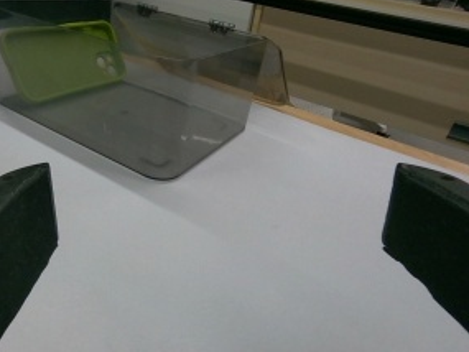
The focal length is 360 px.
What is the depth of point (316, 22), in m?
1.350
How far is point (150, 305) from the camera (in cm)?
18.5
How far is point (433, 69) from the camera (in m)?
1.191
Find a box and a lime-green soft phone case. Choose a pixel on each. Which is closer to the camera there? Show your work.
Box: at (137, 78), depth ≈ 25.4 cm
Lime-green soft phone case: at (63, 60), depth ≈ 28.9 cm
Comparison: 25.4 < 28.9
Closer to the camera: box
